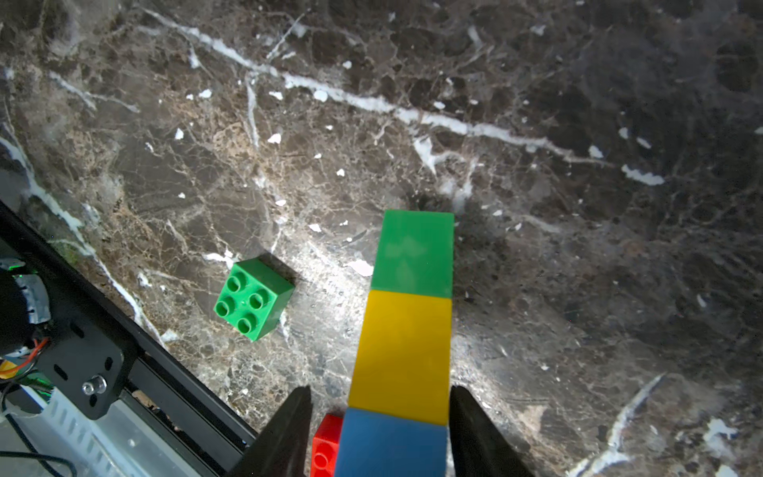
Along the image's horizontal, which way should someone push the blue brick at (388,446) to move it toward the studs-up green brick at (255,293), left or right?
left
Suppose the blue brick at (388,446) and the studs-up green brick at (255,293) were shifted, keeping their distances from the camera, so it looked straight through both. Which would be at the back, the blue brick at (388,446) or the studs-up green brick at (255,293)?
the studs-up green brick
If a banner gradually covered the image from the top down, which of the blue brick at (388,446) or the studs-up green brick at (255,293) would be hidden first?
the studs-up green brick
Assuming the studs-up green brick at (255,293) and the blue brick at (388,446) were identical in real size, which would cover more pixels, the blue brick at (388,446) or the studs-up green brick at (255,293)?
the blue brick
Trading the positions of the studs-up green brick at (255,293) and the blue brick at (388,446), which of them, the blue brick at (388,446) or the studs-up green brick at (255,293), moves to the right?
the studs-up green brick
